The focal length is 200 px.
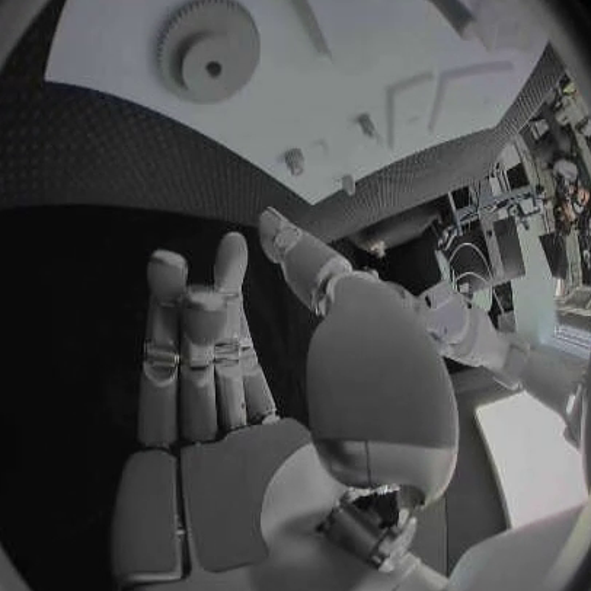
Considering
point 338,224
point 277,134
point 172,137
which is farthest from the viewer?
point 338,224

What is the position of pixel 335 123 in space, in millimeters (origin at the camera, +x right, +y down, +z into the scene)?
(46, -150, 182)

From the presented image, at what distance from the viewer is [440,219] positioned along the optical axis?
46.97 inches

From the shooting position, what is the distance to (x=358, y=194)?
1.319 ft

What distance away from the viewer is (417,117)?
0.583 ft

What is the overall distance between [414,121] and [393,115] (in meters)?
0.04

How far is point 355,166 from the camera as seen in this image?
0.28 metres

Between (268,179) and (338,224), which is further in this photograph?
(338,224)

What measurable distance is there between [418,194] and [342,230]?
0.28 m

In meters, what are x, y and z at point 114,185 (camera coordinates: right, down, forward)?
(-0.177, -0.092, 0.131)

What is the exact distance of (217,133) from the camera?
0.479ft

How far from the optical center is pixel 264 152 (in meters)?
0.19

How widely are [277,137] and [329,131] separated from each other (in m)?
0.06

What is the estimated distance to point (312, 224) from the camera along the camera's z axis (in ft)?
1.69

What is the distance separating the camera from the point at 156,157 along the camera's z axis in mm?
137

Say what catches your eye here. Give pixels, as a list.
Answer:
- gear [207,47]

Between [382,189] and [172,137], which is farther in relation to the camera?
[382,189]

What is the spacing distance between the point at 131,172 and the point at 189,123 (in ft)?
0.24
